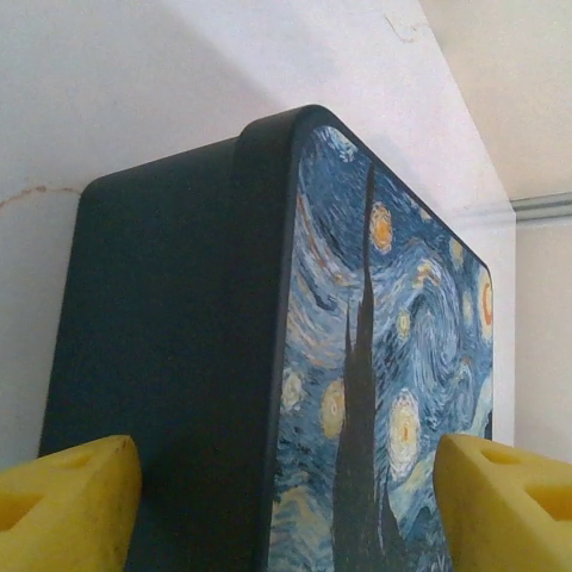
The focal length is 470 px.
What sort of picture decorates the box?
It shows a swirling blue night sky with glowing yellow stars and a tall dark tree, in the style of Van Gogh's Starry Night.
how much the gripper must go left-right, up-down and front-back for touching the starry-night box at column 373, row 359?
The move is 2.2 cm right, 0.5 cm up and 2.7 cm forward.
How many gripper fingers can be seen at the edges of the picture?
Two
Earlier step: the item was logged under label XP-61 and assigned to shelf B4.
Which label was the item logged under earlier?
XP-61
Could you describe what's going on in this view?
A dark box with a painted face stands against a pale, whitish surface. Yellow gripper fingers poke in from the lower left and lower right, close to the box.
